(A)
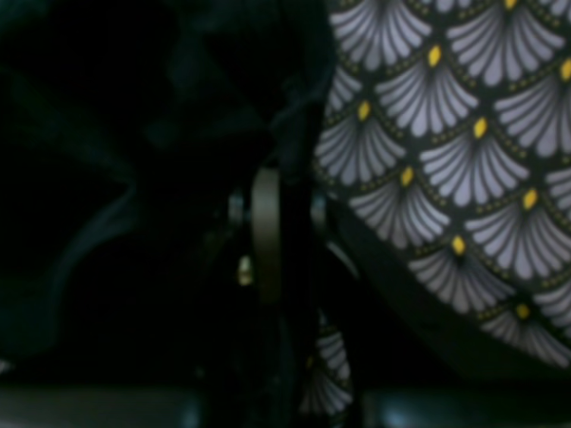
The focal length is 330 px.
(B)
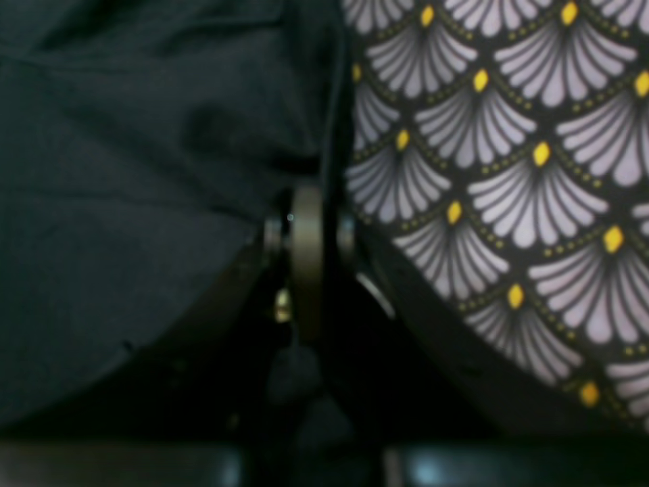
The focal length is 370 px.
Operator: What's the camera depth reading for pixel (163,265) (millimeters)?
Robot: ~139 millimeters.
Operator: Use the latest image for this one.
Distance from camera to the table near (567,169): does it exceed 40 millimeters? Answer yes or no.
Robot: Yes.
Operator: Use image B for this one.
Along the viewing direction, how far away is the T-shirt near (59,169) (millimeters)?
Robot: ~156 millimeters.
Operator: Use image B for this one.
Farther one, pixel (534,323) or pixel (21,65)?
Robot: Pixel (21,65).
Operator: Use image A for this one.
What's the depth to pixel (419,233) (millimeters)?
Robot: ~102 millimeters.
